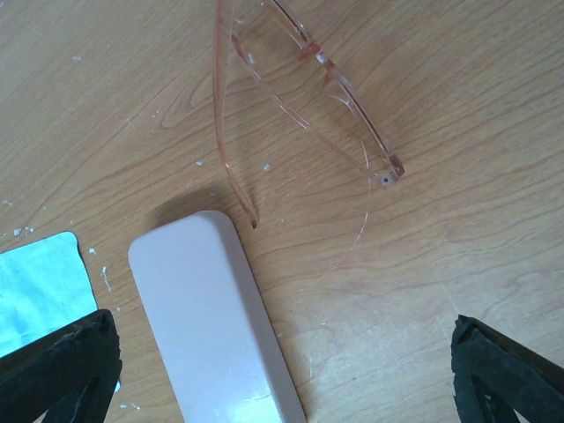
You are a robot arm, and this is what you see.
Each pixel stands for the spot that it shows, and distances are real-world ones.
Measure the point at (380, 253) to the point at (523, 311), straight line. Write numbers in words.
=> three inches
How far into the scene is the point at (523, 311), counting from the camera? Write numbers in words.
=> seven inches
Looking at this photo, is the point at (113, 223) farther from the camera than the point at (380, 253)? Yes or no?
=> yes
How far is the point at (533, 103) from where the picture was taken? Write numbers in words.
=> seven inches
